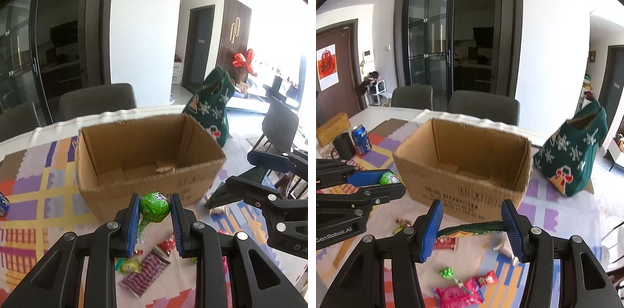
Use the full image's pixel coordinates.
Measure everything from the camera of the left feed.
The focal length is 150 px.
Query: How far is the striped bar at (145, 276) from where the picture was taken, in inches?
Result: 7.6
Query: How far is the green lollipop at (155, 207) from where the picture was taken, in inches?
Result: 4.2
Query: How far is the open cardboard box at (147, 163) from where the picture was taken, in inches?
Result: 15.2
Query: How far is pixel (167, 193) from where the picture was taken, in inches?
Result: 9.0
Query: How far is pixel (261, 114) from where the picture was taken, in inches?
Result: 103.4
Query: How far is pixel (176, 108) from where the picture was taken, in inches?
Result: 26.9
